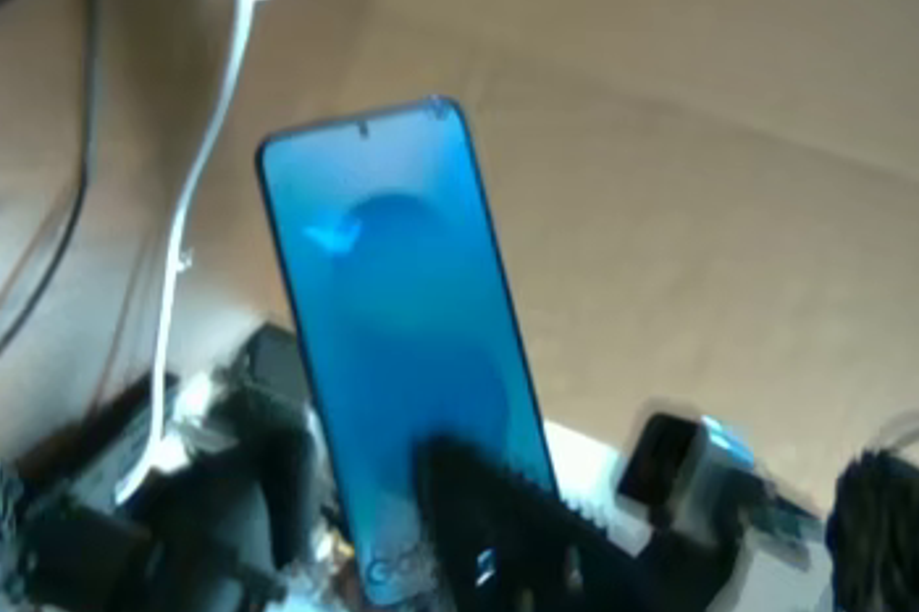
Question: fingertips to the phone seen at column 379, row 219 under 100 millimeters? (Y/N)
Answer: N

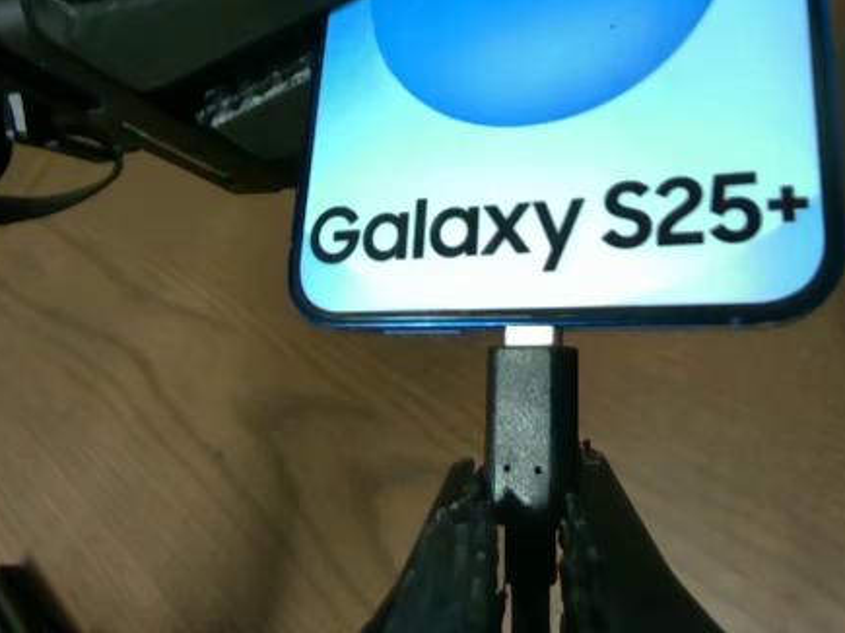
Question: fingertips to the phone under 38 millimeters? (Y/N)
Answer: N

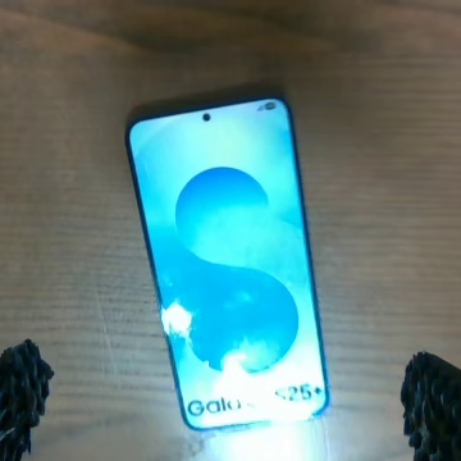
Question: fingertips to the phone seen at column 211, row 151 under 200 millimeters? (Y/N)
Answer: Y

